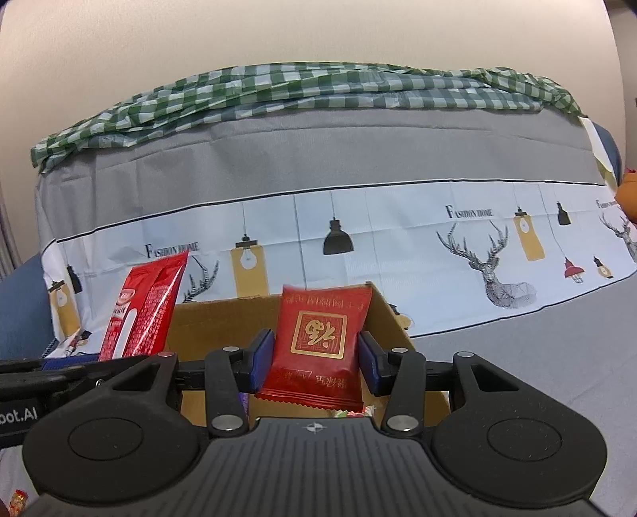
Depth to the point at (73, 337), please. 44cm
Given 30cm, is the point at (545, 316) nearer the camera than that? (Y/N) N
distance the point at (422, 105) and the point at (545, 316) 50cm
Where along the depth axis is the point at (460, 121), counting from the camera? 56cm
